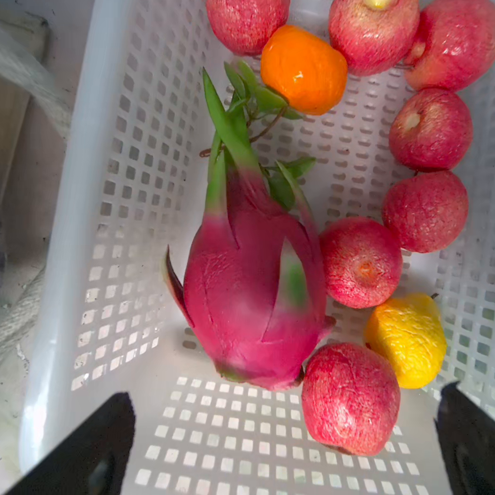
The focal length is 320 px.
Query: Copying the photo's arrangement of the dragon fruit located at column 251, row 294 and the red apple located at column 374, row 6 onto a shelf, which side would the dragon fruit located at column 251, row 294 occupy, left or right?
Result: left
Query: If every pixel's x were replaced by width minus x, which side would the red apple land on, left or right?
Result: left
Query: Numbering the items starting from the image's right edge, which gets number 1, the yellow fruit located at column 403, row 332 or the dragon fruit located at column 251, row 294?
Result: the yellow fruit
